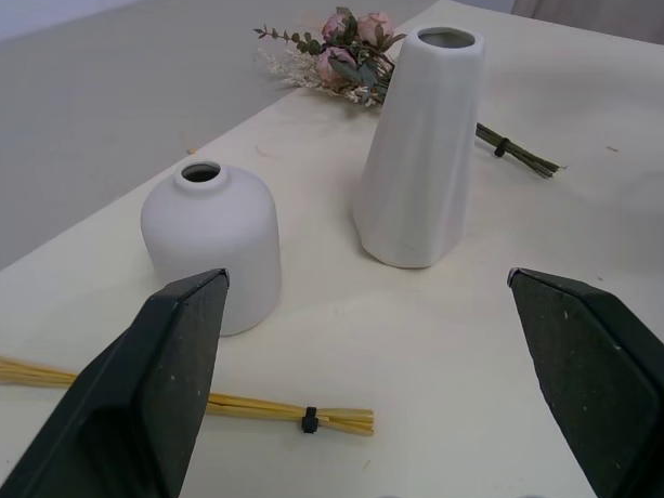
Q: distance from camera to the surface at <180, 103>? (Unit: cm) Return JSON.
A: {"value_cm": 44.8}
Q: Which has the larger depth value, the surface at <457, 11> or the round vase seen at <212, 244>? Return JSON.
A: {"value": "surface at <457, 11>"}
